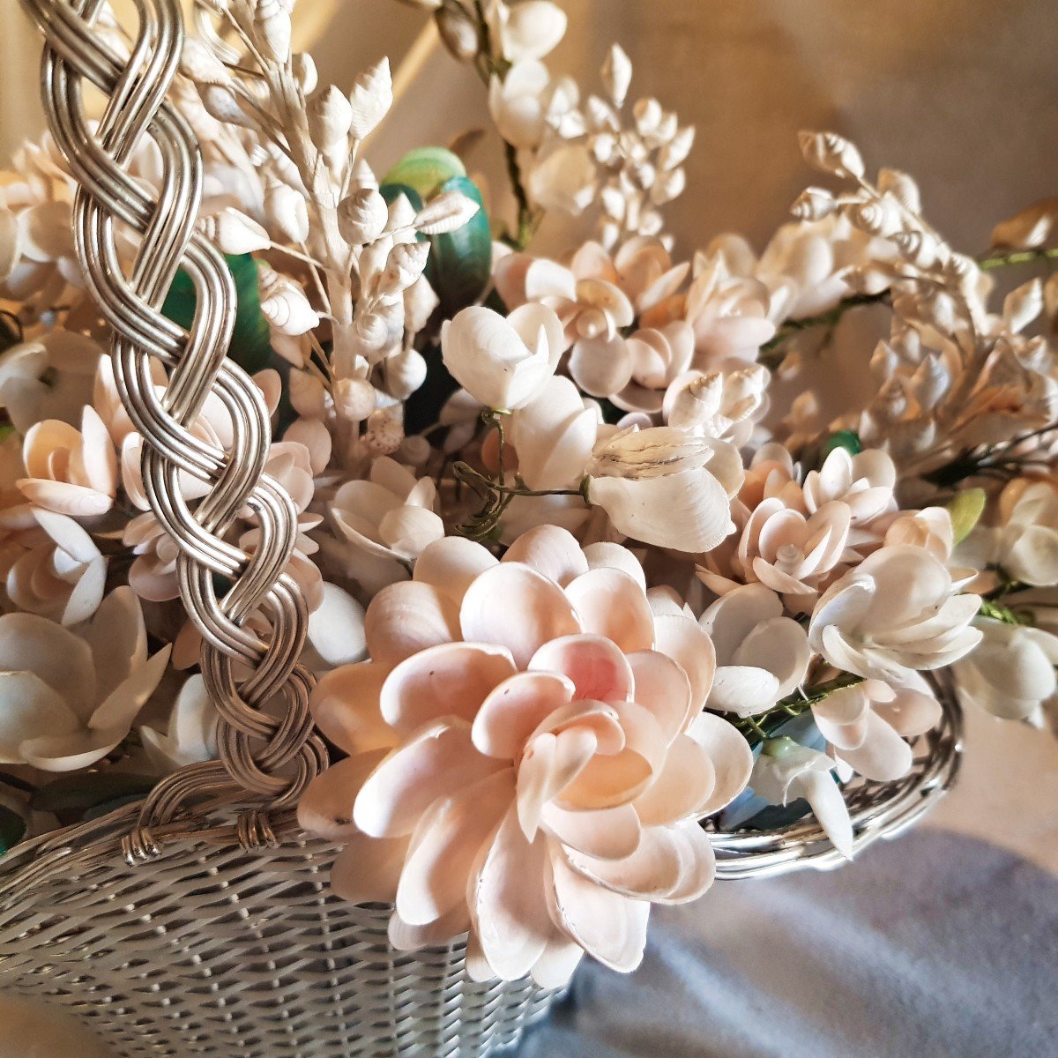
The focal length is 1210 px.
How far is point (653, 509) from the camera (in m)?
0.20
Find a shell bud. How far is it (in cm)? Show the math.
Position in the image: (234, 232)
Edge pixels: (199, 221), (271, 243)
Apparent size = √((271 − 199)² + (243 − 221)²) = 75 px
Actual size ≈ 1.3 cm
Depth = focal length × actual size / apparent size = 1210 × 1.3 / 75 = 21.0 cm
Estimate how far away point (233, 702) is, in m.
0.18
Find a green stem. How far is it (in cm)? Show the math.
Position in the image: (793, 705)
Edge pixels: (741, 731), (861, 676)
Apparent size = √((861 − 741)² + (731 − 676)²) = 132 px
Actual size ≈ 2.5 cm
Depth = focal length × actual size / apparent size = 1210 × 2.5 / 132 = 22.9 cm
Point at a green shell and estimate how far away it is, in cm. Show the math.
Position in the image: (461, 255)
Edge pixels: (453, 316), (471, 180)
Apparent size = √((471 − 453)² + (316 − 180)²) = 137 px
Actual size ≈ 3.0 cm
Depth = focal length × actual size / apparent size = 1210 × 3.0 / 137 = 26.5 cm
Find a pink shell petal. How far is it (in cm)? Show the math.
Position in the image: (512, 900)
Edge pixels: (510, 979), (512, 808)
Apparent size = √((512 − 510)² + (979 − 808)²) = 171 px
Actual size ≈ 2.7 cm
Depth = focal length × actual size / apparent size = 1210 × 2.7 / 171 = 19.1 cm
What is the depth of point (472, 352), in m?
0.21
